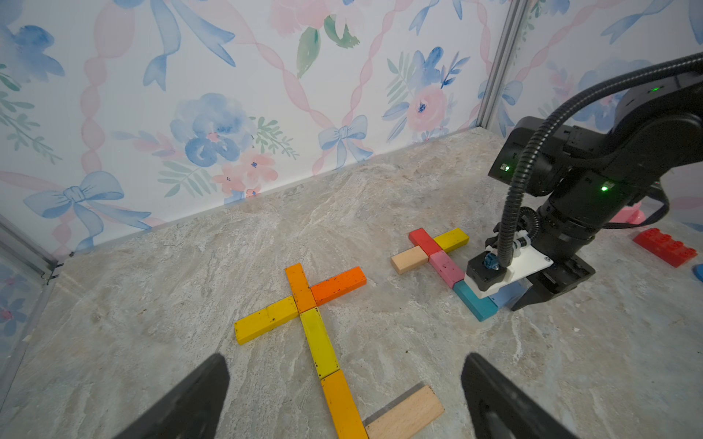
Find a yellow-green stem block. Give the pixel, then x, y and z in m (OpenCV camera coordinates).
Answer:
[319,341], at (-0.037, 0.153, 0.336)

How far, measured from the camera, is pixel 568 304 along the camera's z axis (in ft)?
1.22

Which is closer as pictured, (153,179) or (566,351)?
(566,351)

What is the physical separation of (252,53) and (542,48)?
714 mm

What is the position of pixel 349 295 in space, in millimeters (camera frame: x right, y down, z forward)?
(4, 110, 399)

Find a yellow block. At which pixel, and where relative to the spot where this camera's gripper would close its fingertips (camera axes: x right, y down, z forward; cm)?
[452,239], offset (19.5, -2.0, 35.8)

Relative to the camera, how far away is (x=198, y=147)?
51.6 cm

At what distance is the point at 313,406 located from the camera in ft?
0.98

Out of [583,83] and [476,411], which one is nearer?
[476,411]

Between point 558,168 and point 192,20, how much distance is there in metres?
0.57

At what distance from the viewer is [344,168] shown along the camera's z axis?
25.80 inches

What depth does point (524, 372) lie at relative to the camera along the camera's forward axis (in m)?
0.31

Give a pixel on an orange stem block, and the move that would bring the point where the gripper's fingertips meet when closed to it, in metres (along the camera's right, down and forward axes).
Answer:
[342, 402], offset (-0.005, 0.146, 0.191)

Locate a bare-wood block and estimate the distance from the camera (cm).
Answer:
(409, 259), 42.7 cm

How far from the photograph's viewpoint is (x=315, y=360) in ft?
1.05

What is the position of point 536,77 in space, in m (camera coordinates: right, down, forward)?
(0.514, -0.369, 0.665)

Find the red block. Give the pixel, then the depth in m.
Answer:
(421, 239), 0.458 m

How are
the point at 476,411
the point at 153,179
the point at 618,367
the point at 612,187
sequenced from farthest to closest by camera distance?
the point at 153,179 > the point at 618,367 > the point at 612,187 > the point at 476,411

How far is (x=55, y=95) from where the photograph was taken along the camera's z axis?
38.7 centimetres

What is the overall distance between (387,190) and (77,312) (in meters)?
0.61

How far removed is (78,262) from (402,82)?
0.80 metres

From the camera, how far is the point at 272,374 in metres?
0.33

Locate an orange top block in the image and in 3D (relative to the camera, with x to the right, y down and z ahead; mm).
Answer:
[300,286], at (-74, 97, 398)
